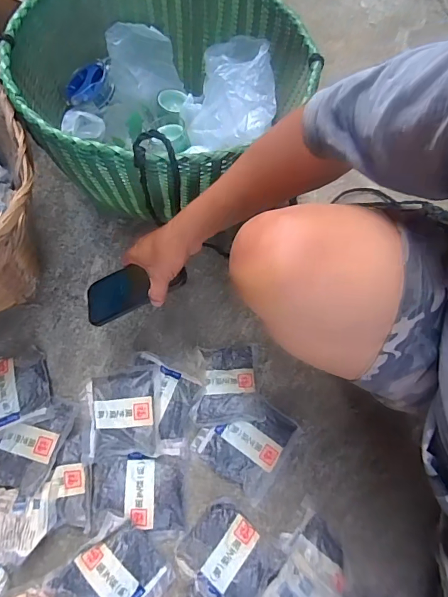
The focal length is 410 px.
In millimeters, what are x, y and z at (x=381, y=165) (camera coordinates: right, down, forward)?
(142, -121, 369)

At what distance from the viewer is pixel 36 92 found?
0.66 meters

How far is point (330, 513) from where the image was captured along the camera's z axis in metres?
0.68

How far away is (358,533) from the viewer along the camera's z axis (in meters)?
0.68

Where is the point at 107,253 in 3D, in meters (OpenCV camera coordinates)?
(-0.234, -0.094, 0.813)

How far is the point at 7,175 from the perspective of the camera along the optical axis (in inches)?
28.38

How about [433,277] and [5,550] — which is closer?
[433,277]

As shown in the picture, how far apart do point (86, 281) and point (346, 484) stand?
58.0 centimetres

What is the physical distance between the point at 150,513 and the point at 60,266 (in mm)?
461

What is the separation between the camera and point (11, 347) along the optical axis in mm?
728

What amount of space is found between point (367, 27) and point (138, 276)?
101.4 cm

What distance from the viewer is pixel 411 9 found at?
3.748 feet

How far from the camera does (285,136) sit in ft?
1.54

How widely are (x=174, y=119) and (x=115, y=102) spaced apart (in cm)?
11.9

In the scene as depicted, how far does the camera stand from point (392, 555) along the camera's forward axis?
0.68 meters

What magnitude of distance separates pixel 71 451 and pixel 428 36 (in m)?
1.34

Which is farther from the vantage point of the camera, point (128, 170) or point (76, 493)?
point (76, 493)

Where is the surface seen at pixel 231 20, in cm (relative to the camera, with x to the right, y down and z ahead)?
(1.4, -53.2, 74.7)

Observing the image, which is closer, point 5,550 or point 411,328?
point 411,328

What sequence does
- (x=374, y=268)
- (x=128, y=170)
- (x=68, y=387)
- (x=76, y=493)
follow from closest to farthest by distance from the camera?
(x=374, y=268) < (x=128, y=170) < (x=76, y=493) < (x=68, y=387)

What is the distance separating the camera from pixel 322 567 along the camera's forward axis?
634 millimetres

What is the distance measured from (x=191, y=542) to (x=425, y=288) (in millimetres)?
513

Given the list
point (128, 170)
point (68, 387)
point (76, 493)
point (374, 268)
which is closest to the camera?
point (374, 268)
